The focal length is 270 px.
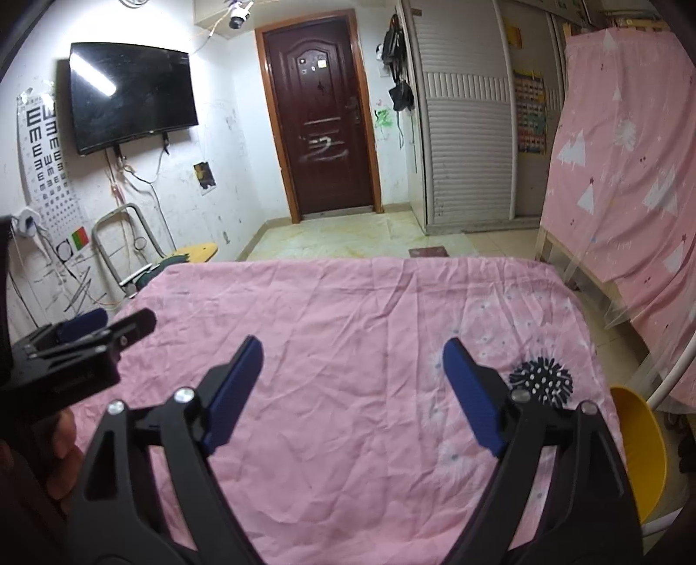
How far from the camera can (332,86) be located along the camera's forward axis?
200.7 cm

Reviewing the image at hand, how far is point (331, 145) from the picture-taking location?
2309 mm

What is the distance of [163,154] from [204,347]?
1.49 metres

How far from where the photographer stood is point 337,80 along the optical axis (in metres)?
1.97

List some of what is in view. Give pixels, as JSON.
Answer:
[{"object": "eye chart", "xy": [48, 165]}]

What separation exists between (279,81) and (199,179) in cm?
127.5

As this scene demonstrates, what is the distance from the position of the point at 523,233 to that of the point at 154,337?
7.650ft

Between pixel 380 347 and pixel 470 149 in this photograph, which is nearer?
pixel 380 347

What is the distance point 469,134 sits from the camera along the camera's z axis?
1.59 metres

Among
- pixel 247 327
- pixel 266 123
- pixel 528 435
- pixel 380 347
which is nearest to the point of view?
pixel 528 435

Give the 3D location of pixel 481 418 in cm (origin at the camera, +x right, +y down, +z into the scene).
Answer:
(4.2, 4.7, 7.0)

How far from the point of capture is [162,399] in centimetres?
17.2

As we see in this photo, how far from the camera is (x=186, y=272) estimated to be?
0.36m

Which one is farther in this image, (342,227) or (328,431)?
(342,227)

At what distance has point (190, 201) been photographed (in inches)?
55.75

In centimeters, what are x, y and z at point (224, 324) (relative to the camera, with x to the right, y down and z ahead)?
(-13.4, 5.3, 25.5)

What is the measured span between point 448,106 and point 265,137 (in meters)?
1.64

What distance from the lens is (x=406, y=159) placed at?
7.449ft
